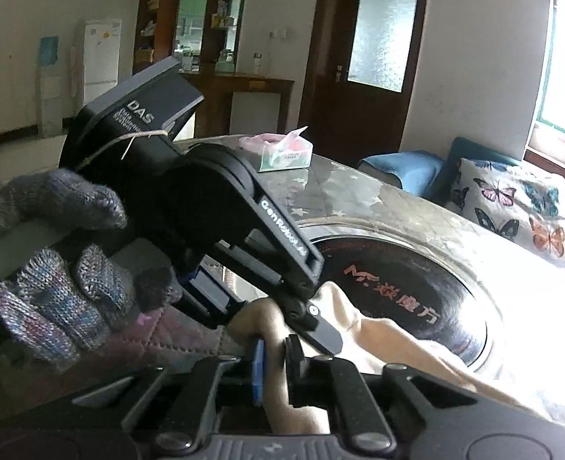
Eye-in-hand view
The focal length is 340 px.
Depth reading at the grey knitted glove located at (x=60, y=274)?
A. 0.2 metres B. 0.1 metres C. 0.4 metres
B
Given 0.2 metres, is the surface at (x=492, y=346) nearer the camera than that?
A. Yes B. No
B
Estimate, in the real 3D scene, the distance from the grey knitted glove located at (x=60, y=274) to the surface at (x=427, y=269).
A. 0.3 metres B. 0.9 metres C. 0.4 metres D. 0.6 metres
C
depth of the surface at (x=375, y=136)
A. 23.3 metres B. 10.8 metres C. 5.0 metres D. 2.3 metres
D
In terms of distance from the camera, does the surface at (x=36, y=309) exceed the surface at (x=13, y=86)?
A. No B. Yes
A
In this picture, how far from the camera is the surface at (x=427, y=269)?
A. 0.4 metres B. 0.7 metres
A
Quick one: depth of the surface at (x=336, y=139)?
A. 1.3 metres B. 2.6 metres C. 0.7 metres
B
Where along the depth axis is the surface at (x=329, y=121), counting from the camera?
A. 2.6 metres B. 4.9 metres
A
